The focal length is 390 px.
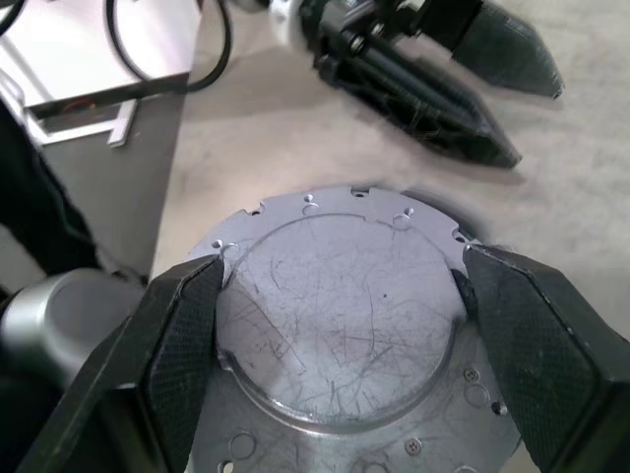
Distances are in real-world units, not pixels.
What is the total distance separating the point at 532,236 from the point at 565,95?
9.3cm

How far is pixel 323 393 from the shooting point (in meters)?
0.082

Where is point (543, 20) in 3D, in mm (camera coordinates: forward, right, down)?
(239, 143, -134)

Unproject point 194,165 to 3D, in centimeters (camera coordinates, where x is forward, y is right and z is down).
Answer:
(22.1, -6.6, -4.1)

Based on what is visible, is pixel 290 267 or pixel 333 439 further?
pixel 290 267

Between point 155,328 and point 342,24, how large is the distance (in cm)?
12.7

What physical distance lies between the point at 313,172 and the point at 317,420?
137mm

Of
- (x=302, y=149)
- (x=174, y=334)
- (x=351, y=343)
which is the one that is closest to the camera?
(x=174, y=334)

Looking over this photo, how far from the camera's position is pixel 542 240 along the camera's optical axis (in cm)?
15.0

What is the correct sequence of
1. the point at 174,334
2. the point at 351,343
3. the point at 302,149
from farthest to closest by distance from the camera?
the point at 302,149, the point at 351,343, the point at 174,334

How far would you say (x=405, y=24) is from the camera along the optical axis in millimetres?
178

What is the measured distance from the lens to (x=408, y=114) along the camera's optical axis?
141 millimetres

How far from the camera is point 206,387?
0.085m

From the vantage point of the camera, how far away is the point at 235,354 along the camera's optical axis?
0.292 feet

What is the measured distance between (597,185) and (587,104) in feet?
0.176

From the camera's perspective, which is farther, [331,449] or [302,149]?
[302,149]

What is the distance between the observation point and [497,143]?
13.5cm

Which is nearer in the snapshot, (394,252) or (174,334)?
(174,334)

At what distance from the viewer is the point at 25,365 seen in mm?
279

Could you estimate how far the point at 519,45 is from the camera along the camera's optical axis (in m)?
0.169

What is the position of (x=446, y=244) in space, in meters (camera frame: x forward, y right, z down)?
(0.107, 0.037, 0.002)

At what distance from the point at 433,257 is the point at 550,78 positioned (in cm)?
12.4

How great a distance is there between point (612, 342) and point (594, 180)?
13.1 centimetres
